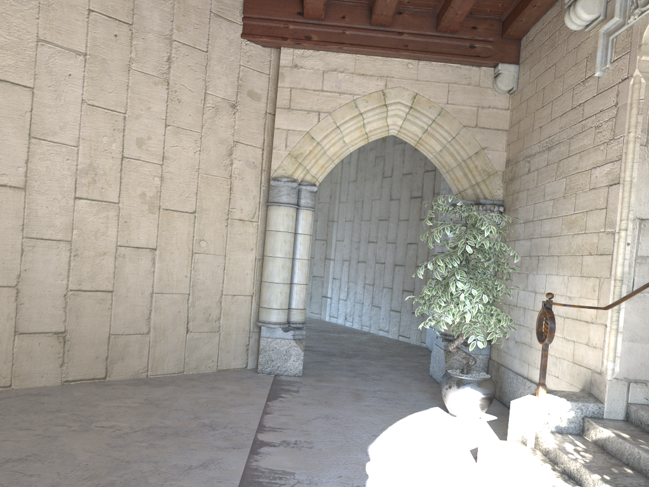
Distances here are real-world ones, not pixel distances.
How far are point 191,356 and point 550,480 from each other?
10.1 feet

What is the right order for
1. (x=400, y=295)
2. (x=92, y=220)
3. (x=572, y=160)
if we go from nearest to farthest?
(x=572, y=160) → (x=92, y=220) → (x=400, y=295)

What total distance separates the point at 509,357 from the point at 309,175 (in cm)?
239

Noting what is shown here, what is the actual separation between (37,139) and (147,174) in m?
0.82

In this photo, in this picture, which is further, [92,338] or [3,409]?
[92,338]

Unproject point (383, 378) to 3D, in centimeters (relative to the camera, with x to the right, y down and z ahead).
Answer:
(56, 103, 528)

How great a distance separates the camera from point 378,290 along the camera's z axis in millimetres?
8719

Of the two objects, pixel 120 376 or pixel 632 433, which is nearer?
pixel 632 433

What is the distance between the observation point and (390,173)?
28.4 feet

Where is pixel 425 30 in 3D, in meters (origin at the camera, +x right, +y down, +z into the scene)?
(0.89, -2.11, 4.95)

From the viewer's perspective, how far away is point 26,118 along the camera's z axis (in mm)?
3791

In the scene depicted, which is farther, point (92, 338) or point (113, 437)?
point (92, 338)

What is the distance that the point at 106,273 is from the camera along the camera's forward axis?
4.24m

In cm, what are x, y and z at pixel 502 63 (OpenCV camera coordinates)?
(158, -183, 498)

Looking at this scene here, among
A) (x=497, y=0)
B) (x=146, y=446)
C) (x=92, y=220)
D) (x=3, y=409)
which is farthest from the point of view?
(x=497, y=0)

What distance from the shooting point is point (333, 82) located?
506cm

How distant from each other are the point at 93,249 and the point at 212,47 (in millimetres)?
1967

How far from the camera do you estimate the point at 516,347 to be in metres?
4.49

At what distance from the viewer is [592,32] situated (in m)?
3.67

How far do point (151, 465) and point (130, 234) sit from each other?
2138 millimetres

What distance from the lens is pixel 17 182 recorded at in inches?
149

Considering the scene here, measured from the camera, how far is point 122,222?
4289mm

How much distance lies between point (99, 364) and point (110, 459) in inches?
65.2
